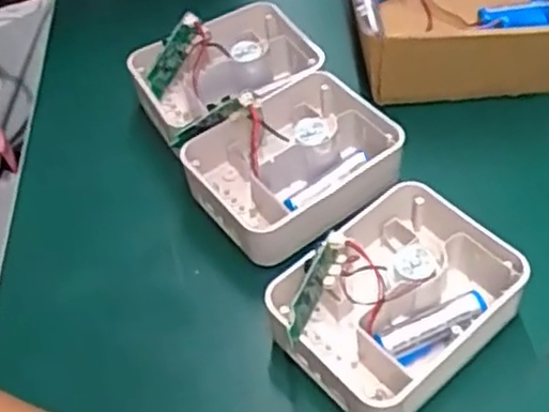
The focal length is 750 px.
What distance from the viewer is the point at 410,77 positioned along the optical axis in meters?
0.547

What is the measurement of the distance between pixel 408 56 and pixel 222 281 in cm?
20.6

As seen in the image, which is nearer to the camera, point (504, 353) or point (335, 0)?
point (504, 353)

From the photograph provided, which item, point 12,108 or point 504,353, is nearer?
point 504,353

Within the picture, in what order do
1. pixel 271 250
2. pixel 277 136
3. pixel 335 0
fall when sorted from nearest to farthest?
pixel 271 250 → pixel 277 136 → pixel 335 0

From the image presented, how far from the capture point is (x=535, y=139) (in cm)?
55.5

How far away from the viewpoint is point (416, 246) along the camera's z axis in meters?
0.446

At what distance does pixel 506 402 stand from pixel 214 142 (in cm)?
25.3

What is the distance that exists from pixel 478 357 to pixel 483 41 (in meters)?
0.221

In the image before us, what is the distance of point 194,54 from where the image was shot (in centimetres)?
57.9

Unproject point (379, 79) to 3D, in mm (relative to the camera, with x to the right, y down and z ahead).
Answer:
(77, -93, 549)

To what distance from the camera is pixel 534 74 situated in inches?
21.54

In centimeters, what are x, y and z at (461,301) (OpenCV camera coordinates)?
(10.8, 5.5, 43.7)

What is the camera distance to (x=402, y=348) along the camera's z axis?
42.5 cm

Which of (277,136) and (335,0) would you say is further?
(335,0)

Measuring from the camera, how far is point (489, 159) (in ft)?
1.777

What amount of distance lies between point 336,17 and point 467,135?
299 mm

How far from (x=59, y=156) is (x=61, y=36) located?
0.547ft

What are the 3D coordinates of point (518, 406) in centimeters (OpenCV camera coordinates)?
(13.5, 11.0, 42.0)

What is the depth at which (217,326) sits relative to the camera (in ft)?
1.551

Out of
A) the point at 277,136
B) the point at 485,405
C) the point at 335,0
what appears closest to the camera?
the point at 485,405

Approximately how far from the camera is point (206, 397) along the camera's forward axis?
45.0 cm

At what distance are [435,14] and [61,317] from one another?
40.5 cm
